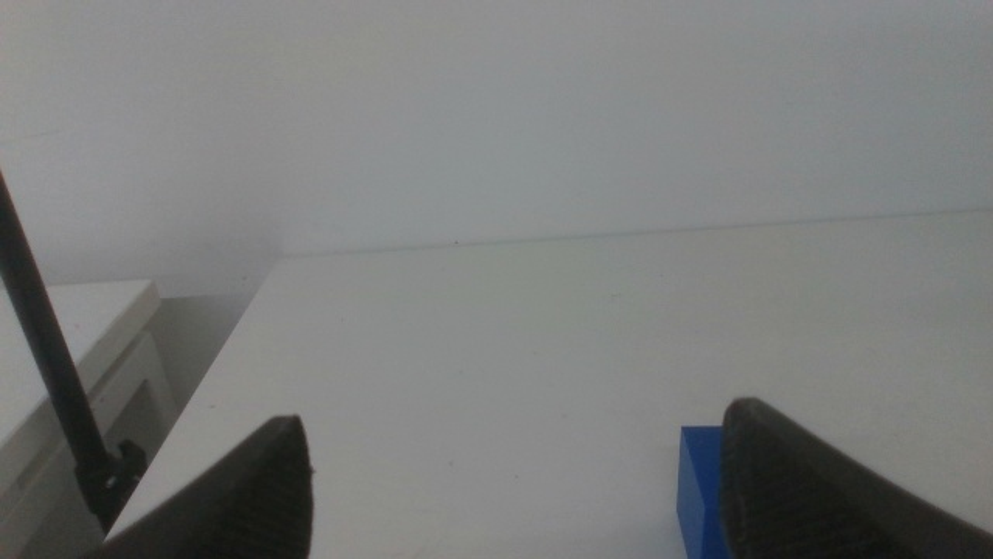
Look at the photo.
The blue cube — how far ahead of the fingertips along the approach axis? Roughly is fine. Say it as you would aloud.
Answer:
fourteen centimetres
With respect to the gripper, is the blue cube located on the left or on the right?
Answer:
right
